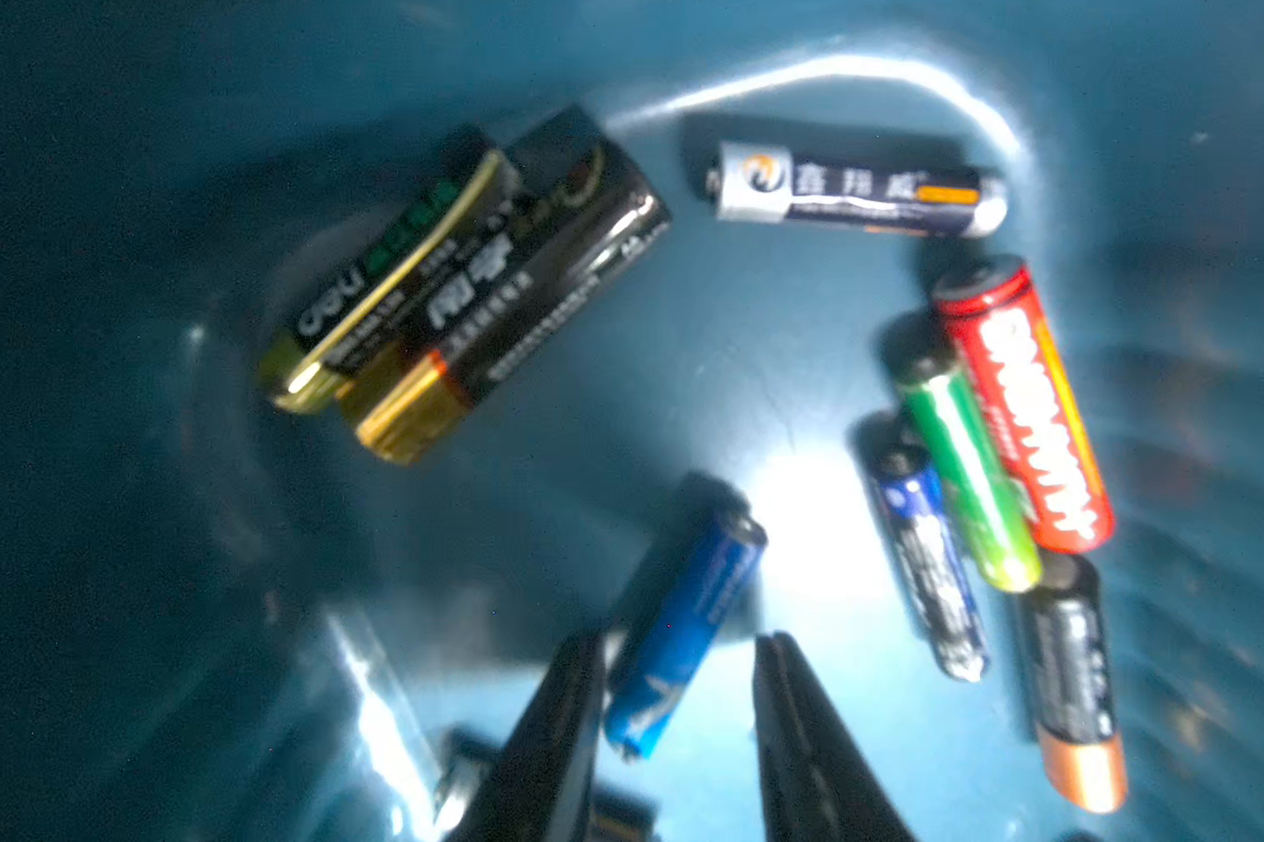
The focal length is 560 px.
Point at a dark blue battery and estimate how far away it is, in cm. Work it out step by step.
Pixel: (926, 562)
Edges: (896, 445), (964, 681)
Apparent size = sqrt((964 - 896)**2 + (681 - 445)**2) = 246 px
Real size ~ 4.5 cm
Distance = focal length * real size / apparent size = 560 * 4.5 / 246 = 10.2 cm
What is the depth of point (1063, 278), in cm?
9.0
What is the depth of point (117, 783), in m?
0.066
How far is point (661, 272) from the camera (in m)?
0.086
